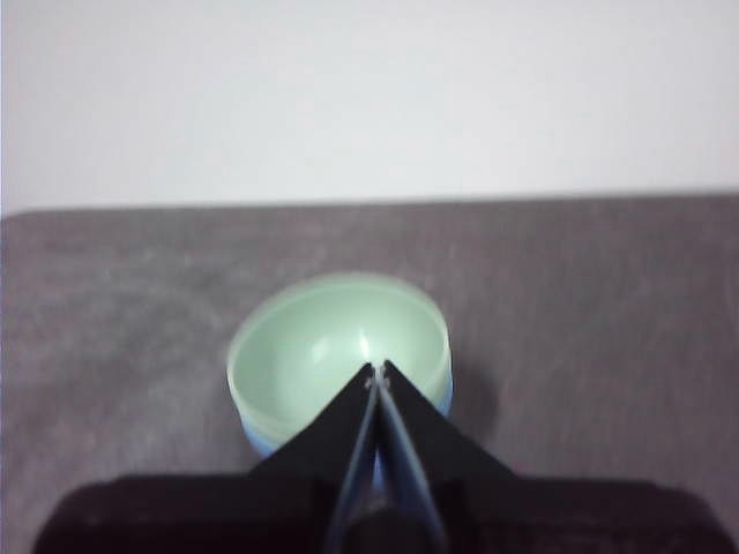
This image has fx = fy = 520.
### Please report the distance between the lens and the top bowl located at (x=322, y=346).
~15.2 inches

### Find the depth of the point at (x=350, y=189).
~31.4 inches

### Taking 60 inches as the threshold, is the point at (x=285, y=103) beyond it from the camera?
no

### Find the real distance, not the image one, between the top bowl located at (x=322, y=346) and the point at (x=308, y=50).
~18.8 inches

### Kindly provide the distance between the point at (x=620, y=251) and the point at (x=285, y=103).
~19.2 inches

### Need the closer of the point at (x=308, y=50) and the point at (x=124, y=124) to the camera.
the point at (x=308, y=50)

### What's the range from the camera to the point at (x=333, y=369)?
~15.3 inches

